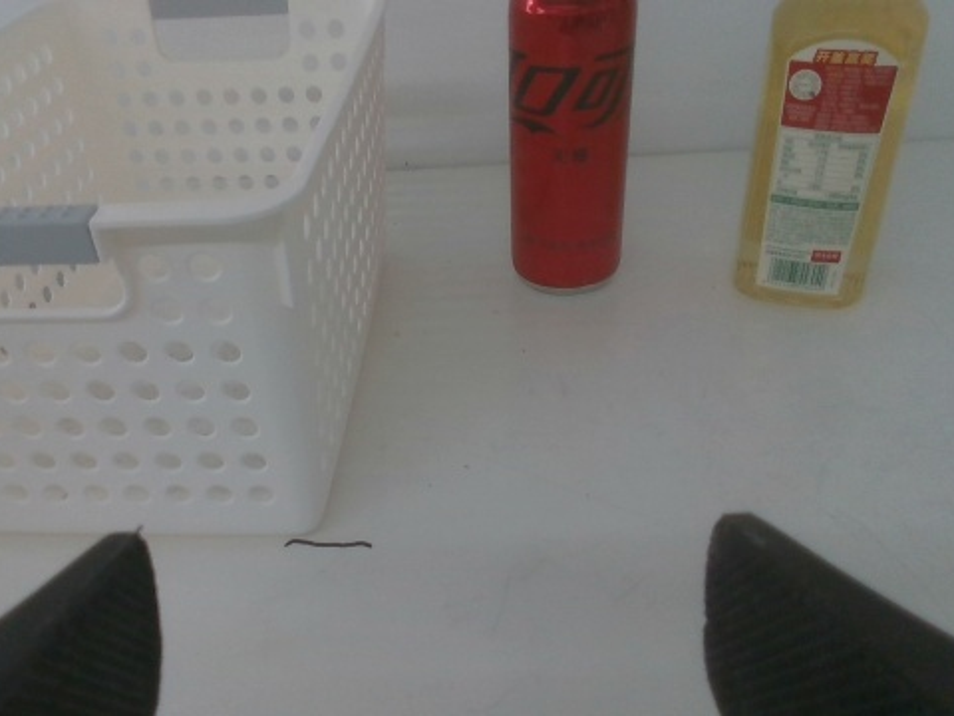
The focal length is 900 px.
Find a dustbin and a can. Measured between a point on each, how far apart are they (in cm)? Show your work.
Dustbin: at (108, 378), depth ≈ 29.1 cm
Can: at (571, 148), depth ≈ 40.8 cm
Gap across the image ≈ 19.9 cm
Depth gap = 40.8 − 29.1 = 11.7 cm
Straight-line distance = √(gap across the image² + depth gap²) = √(19.9² + 11.7²) = 23.1 cm
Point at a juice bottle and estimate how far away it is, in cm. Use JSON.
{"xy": [819, 170], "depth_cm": 38.4}
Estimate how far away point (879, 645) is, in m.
0.082
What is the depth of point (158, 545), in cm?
34.2
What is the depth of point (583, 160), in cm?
41.3
